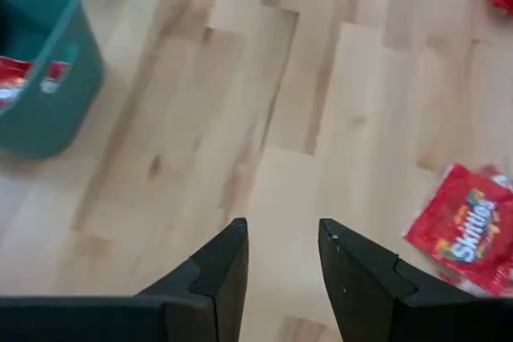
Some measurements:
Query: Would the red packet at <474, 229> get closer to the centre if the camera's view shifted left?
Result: no
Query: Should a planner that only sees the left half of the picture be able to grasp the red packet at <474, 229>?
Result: no
